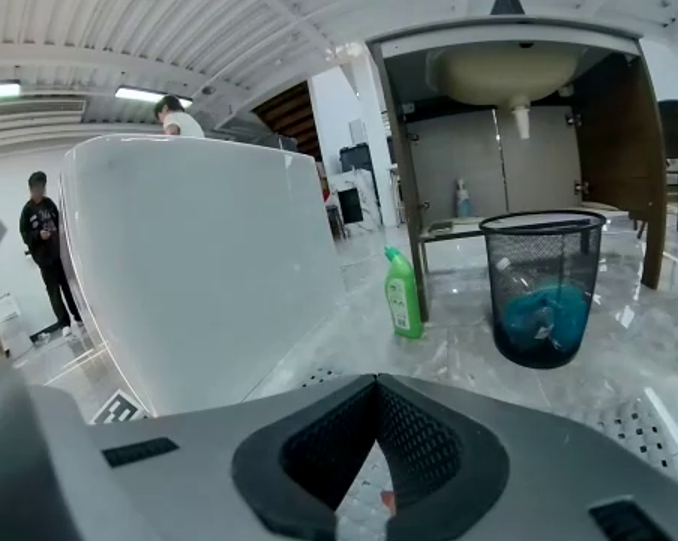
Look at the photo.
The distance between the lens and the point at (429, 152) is 31.5 inches.
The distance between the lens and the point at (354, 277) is 44.6 inches.
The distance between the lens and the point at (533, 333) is 11.9 inches.
